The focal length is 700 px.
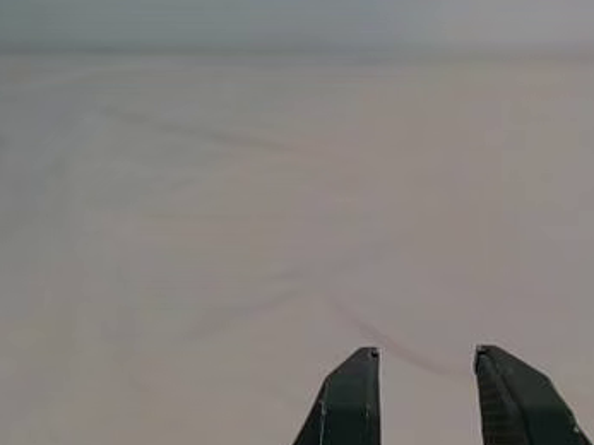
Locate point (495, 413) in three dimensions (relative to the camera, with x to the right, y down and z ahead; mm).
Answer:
(28, 26, 93)

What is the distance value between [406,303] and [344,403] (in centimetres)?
46.8

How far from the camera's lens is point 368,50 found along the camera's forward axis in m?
0.908

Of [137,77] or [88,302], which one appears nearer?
[88,302]

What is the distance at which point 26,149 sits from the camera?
0.834m

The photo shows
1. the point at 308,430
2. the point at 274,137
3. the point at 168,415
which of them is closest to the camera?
the point at 308,430

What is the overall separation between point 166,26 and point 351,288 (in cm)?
54.8

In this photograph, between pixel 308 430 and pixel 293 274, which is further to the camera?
pixel 293 274

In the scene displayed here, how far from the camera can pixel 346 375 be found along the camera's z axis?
0.095m

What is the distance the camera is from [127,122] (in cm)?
85.3

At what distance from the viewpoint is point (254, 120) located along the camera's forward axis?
32.42 inches

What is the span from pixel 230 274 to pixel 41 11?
58.5cm

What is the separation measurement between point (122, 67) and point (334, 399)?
92.6 centimetres

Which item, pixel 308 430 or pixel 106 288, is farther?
pixel 106 288

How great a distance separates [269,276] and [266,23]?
17.71 inches

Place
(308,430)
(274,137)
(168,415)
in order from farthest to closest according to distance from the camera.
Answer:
(274,137) > (168,415) > (308,430)

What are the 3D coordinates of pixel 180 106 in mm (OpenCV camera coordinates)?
(-137, -136, 864)

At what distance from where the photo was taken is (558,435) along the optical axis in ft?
0.252

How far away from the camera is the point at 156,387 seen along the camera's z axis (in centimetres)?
51.6

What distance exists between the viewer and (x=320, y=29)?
3.004 feet

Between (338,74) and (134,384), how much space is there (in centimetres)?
49.3

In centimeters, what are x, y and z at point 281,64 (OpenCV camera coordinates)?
(-1.7, -19.8, 90.8)

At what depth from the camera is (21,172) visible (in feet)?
2.630
